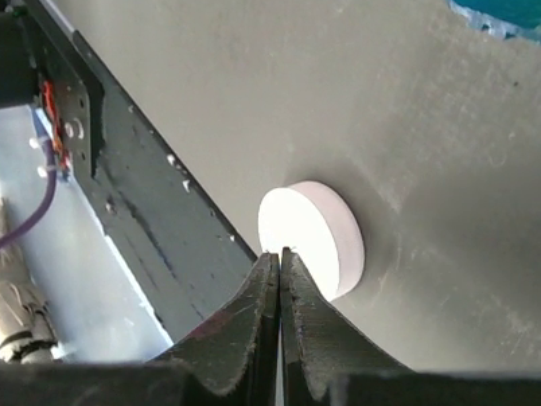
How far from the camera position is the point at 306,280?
120mm

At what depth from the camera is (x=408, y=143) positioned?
0.438 ft

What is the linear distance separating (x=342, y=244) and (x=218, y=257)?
9.9 cm

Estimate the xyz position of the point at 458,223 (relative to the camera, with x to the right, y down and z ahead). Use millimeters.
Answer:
(46, 5, 128)

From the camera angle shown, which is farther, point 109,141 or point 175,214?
point 109,141

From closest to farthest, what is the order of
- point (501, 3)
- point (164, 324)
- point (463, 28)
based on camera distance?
1. point (501, 3)
2. point (463, 28)
3. point (164, 324)

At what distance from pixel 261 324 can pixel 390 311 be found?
0.250ft

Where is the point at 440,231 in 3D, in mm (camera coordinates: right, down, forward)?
(44, 7, 134)

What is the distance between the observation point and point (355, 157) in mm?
151

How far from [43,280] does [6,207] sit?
0.150 metres

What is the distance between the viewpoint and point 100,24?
0.933ft

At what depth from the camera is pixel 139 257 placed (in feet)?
1.040

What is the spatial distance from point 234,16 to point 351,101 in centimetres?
6.1

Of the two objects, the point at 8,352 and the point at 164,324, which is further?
the point at 8,352

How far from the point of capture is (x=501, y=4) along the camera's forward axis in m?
0.086

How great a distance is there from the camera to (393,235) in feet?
0.485

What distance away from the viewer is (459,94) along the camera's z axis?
11.7 centimetres

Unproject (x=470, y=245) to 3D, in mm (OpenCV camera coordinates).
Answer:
(49, 10, 127)

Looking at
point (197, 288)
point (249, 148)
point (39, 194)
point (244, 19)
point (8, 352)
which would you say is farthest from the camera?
point (8, 352)

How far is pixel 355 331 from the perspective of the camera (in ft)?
0.298

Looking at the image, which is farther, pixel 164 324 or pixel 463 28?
pixel 164 324

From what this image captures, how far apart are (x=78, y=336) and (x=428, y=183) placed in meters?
0.504

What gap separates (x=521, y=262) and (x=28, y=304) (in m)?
0.642
